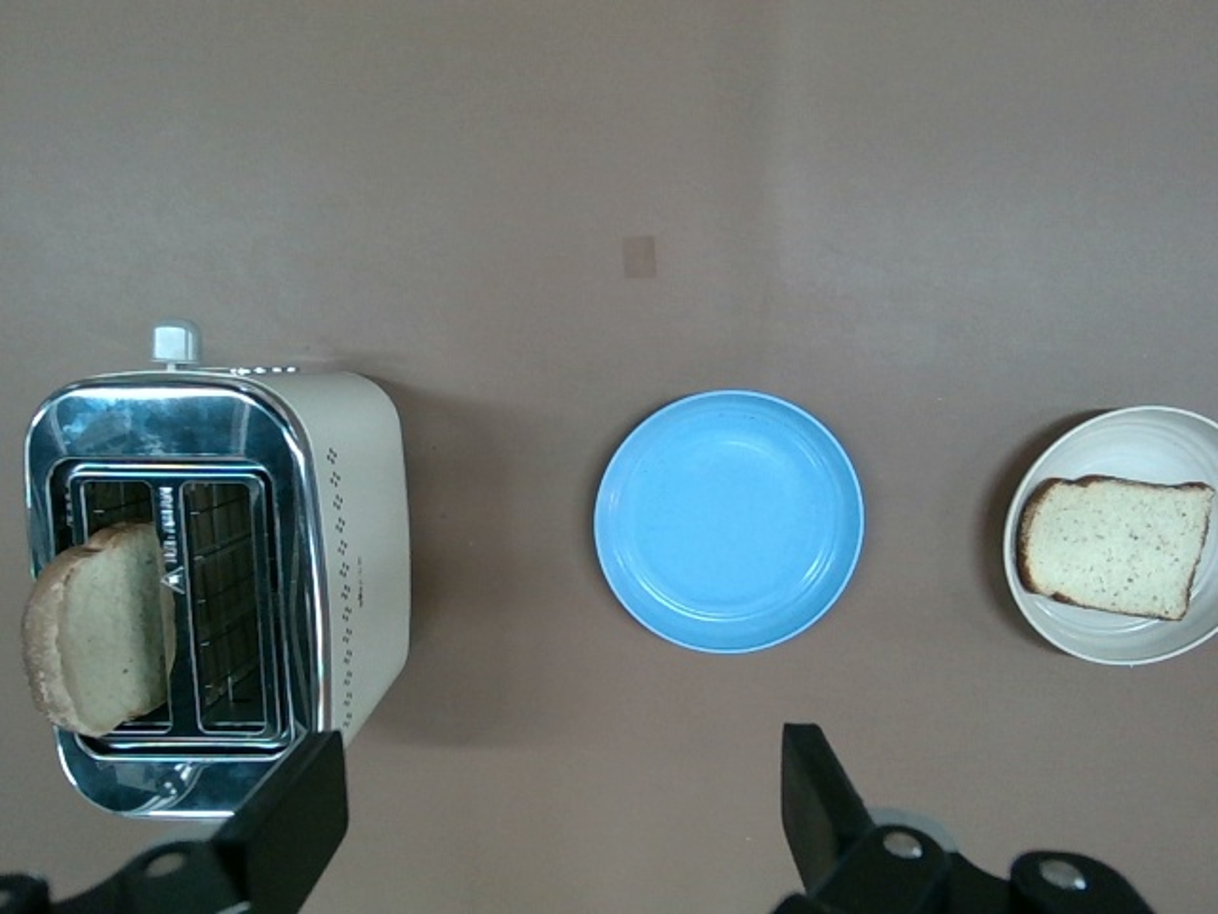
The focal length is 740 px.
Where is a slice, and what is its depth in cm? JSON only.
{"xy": [1110, 543], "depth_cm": 54.8}
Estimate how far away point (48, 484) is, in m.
0.380
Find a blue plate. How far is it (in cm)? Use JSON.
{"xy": [729, 499], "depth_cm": 55.5}
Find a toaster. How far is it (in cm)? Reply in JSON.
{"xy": [263, 471], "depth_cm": 37.8}
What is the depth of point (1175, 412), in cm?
53.2
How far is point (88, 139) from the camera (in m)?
0.526
